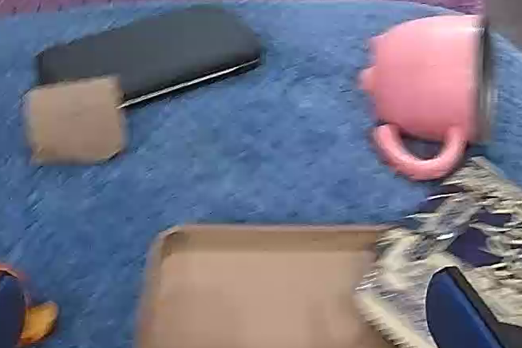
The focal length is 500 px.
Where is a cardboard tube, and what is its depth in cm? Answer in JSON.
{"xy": [76, 117], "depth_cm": 27.1}
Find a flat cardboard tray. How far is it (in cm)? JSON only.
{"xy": [255, 309], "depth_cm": 19.2}
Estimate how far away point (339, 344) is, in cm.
17.7
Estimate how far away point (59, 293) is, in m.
0.201
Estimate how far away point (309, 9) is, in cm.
41.6
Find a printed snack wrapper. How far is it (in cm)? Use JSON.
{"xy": [503, 261], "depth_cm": 18.3}
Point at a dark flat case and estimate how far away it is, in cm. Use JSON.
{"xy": [152, 53], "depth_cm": 34.1}
